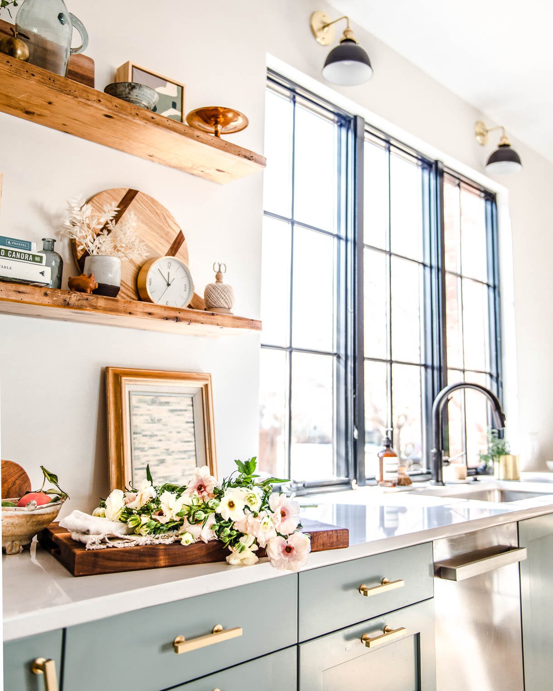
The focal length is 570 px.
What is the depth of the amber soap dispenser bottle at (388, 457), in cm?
242.0
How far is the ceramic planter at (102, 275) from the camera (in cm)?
141.9
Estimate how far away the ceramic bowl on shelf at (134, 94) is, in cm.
146.5
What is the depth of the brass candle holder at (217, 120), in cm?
167.4
